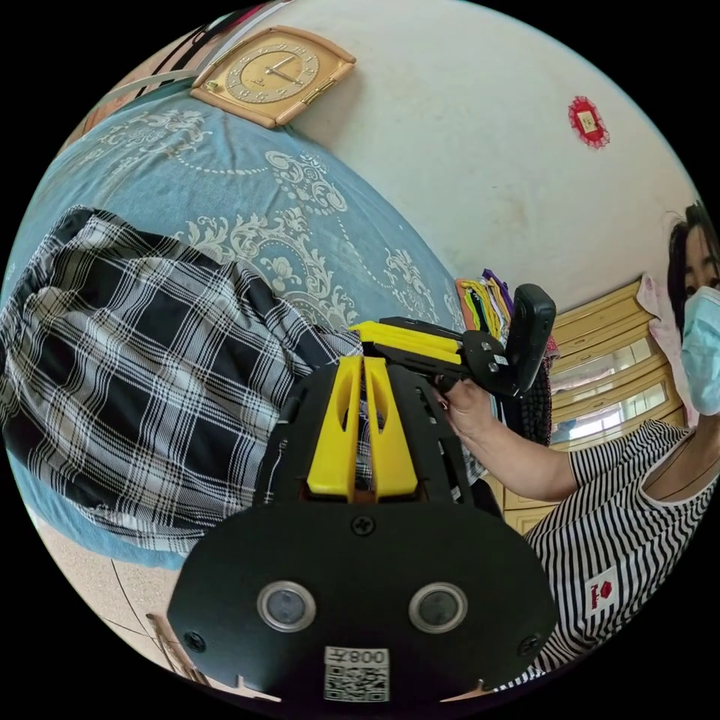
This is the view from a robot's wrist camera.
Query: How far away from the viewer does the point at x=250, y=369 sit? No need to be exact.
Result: 20 cm
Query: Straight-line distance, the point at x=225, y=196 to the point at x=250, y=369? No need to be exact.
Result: 30 cm
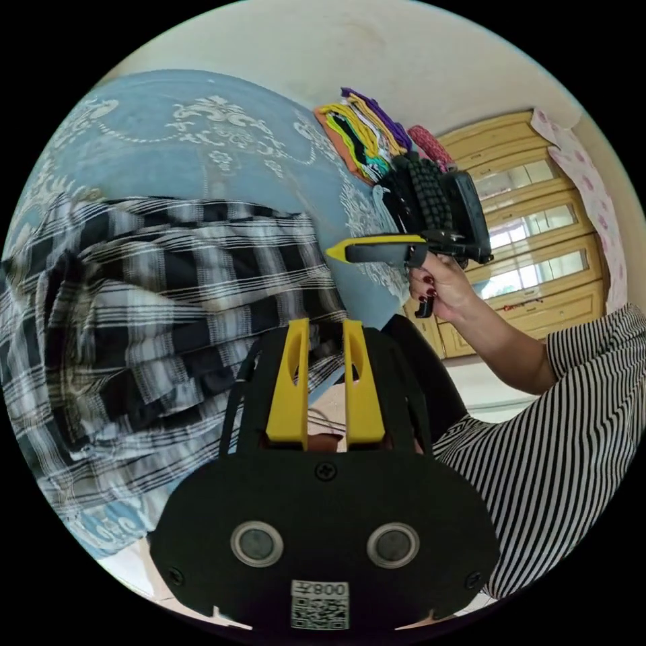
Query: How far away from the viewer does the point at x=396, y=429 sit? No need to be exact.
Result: 6 cm
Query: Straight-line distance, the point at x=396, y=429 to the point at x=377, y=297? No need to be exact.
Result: 44 cm
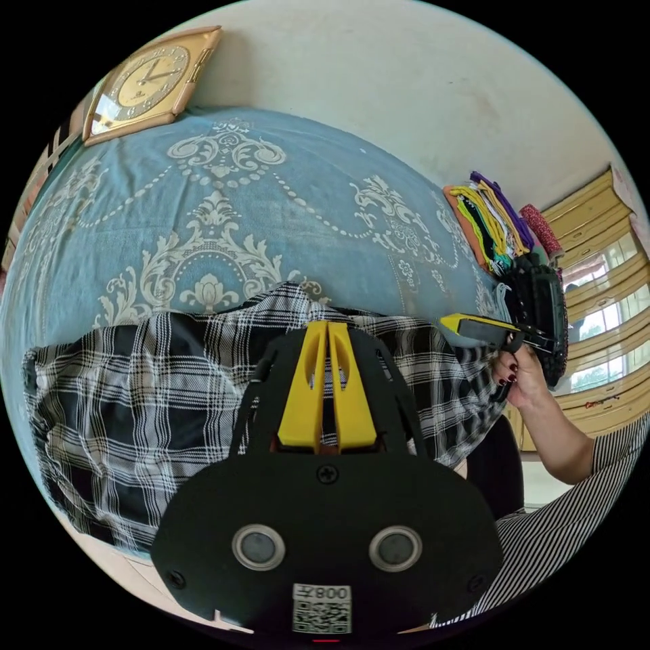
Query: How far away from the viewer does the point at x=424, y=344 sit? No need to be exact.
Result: 31 cm
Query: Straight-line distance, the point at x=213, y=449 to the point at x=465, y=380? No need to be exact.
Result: 46 cm
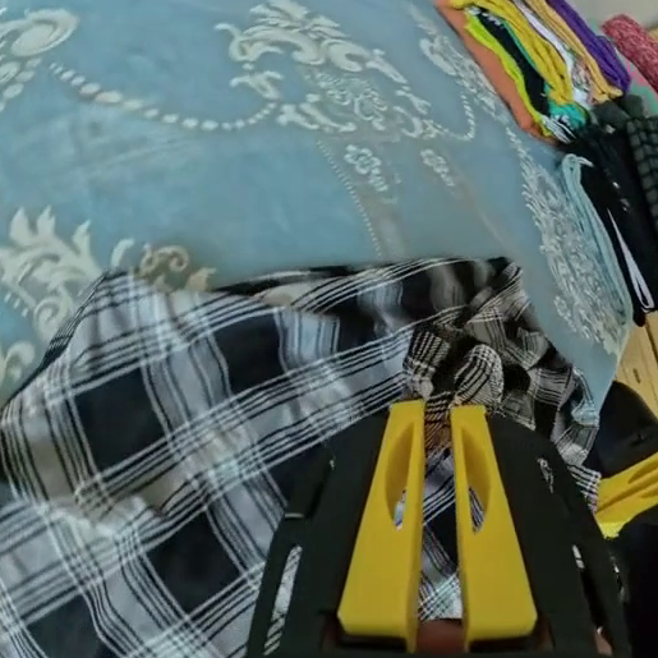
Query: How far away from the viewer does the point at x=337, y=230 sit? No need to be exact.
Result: 31 cm
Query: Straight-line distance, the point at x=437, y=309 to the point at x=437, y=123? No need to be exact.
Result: 33 cm
